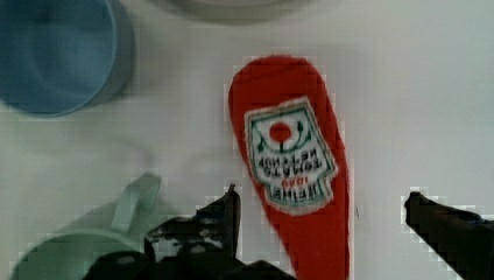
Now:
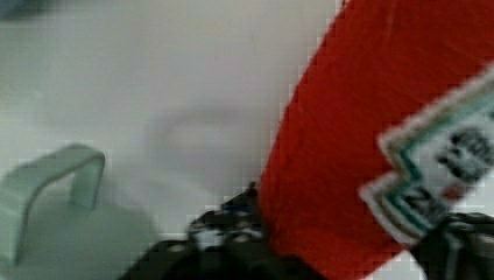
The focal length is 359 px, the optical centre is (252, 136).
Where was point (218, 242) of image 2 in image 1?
on the gripper
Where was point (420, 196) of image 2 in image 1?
moved
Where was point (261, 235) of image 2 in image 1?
on the gripper
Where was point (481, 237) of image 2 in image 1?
on the gripper
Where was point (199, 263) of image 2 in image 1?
on the gripper
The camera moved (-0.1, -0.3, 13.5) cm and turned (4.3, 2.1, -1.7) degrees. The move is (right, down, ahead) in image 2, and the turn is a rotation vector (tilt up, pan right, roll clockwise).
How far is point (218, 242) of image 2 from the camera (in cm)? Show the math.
In image 1: it moves with the camera, so can't triangulate
Depth by eye ≈ 10.9 cm
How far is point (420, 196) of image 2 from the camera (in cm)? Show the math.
In image 1: it moved, so can't triangulate
Depth by eye ≈ 11.1 cm
